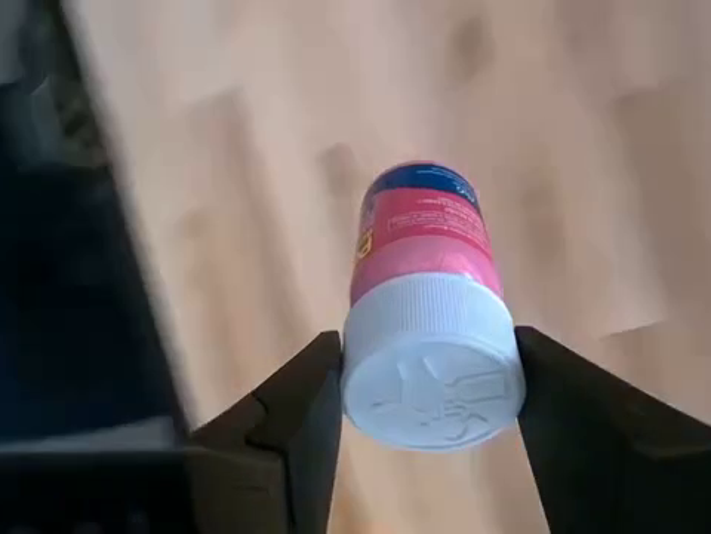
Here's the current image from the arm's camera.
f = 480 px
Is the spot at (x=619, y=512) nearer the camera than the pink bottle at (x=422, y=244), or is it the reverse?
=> spot at (x=619, y=512)
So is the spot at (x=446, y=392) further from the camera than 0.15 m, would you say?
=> Nope
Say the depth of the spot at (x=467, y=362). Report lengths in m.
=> 0.085
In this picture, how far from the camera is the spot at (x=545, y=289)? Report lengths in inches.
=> 11.9
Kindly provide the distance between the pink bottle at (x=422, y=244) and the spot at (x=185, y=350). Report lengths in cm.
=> 28.3
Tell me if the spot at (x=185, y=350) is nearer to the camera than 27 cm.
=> Nope
